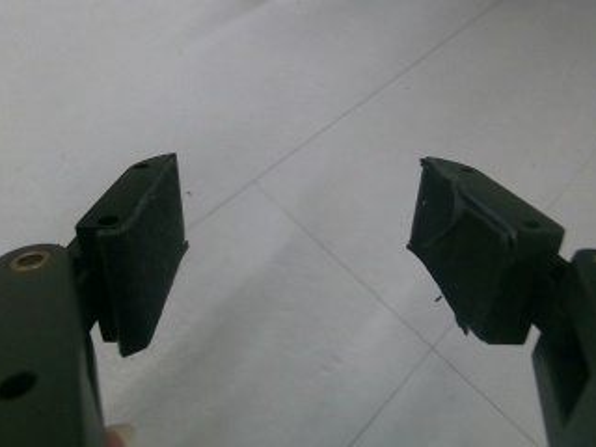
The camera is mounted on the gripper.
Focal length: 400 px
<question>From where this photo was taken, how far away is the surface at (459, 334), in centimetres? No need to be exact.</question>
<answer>14 cm.</answer>
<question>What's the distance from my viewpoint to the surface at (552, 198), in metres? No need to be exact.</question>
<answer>0.17 m from the camera.</answer>
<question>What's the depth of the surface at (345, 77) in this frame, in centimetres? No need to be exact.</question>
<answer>The surface at (345, 77) sits about 20 cm away.</answer>
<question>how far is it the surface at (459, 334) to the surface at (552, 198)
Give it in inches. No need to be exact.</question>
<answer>The distance is about 3 in.</answer>
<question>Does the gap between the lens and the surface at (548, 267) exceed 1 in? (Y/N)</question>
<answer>Y</answer>
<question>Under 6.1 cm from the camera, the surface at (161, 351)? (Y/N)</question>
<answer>N</answer>
